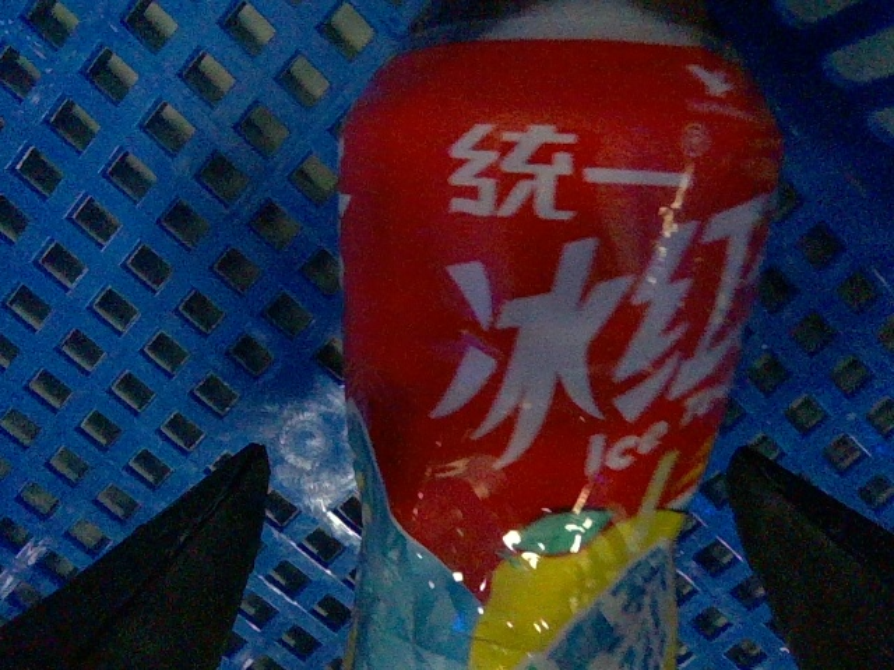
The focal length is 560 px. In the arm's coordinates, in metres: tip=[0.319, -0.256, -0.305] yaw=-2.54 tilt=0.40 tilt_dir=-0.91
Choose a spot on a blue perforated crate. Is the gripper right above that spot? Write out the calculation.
Blue perforated crate: pixel (141, 211)
Where the gripper would land: (490, 466)
Gap right in the image ~ -0.073 m
Gap up in the image ~ 0.047 m
Image right, in the arm's axes = (cos(yaw), sin(yaw)) = (cos(-2.54), sin(-2.54)) = (-0.824, -0.566)
Image up, in the arm's axes = (-sin(yaw), cos(yaw)) = (0.566, -0.824)
Move = gap right * image right + gap up * image up = -0.073 * (-0.824, -0.566) + 0.047 * (0.566, -0.824) = (0.087, 0.003) m
Target = tip + move = (0.319, -0.256) + (0.087, 0.003) = (0.406, -0.253) m
Distance to move = sqrt(0.087**2 + 0.003**2) = 0.087 m
Lined up (within 0.02 m)? 0.087 >= 0.02, so no
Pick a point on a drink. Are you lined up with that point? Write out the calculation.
Drink: pixel (560, 278)
Where the gripper would land: (490, 466)
Gap right in the image ~ 0.004 m
Gap up in the image ~ 0.035 m
Image right, in the arm's axes = (cos(yaw), sin(yaw)) = (cos(-2.54), sin(-2.54)) = (-0.824, -0.566)
Image up, in the arm's axes = (-sin(yaw), cos(yaw)) = (0.566, -0.824)
Move = gap right * image right + gap up * image up = 0.004 * (-0.824, -0.566) + 0.035 * (0.566, -0.824) = (0.017, -0.031) m
Target = tip + move = (0.319, -0.256) + (0.017, -0.031) = (0.336, -0.287) m
Distance to move = sqrt(0.017**2 + (-0.031)**2) = 0.035 m
Lined up (within 0.02 m)? 0.035 >= 0.02, so no
